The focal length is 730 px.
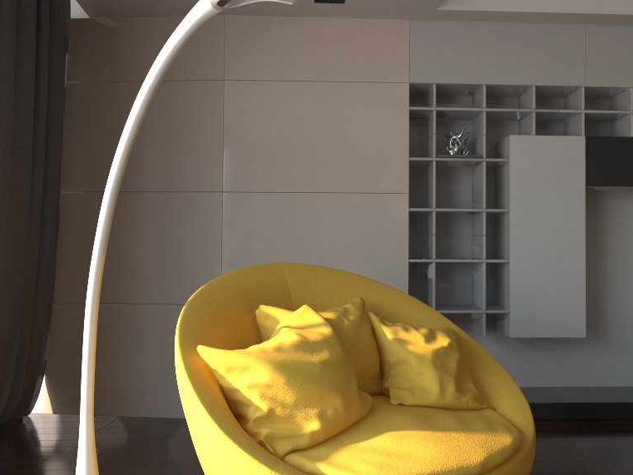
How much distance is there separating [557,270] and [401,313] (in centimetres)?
161

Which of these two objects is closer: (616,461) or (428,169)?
(616,461)

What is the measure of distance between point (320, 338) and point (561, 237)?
2.41m

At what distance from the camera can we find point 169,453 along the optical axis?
3.86 m

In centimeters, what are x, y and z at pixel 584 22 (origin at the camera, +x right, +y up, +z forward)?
(170, 137, 451)

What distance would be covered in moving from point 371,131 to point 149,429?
2215 mm

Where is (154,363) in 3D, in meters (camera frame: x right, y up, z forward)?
(-1.00, -0.78, 4.64)

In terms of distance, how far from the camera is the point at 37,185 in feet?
13.8

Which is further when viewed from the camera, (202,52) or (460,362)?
(202,52)

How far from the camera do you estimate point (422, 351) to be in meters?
2.98

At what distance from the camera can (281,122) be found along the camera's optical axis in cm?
456

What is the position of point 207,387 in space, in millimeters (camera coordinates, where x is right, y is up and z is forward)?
(-356, -491, 2453)

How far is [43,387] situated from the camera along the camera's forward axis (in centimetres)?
476

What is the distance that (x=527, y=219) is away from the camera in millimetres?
4548

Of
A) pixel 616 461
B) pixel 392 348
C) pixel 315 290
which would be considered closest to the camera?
pixel 392 348

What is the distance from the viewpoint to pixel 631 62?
4.54 m

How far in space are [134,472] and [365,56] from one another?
2.72 m

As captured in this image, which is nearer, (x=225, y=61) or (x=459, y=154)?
(x=225, y=61)

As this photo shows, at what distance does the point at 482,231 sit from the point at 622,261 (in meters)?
1.14

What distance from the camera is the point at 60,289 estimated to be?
4.75m

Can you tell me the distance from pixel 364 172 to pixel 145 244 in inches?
56.5

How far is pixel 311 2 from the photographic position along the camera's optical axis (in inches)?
168

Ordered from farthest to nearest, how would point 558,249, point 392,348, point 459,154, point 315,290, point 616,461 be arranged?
1. point 459,154
2. point 558,249
3. point 616,461
4. point 315,290
5. point 392,348
